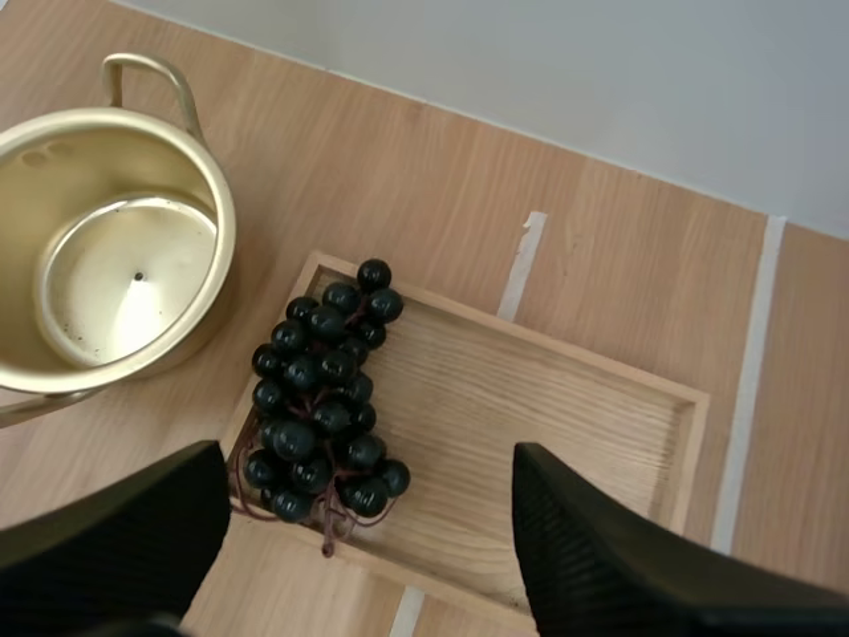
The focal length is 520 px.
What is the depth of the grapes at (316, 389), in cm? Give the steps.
True size ≈ 14.2 cm
Endpoints: (313, 297), (322, 553)
Size in the image = √((322 - 313)² + (553 - 297)²) = 256 px
Distance = focal length × true size / size in the image = 520 × 14.2 / 256 = 28.8 cm
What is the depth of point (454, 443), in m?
0.311
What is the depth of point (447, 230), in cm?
35.9
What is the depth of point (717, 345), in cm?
34.0
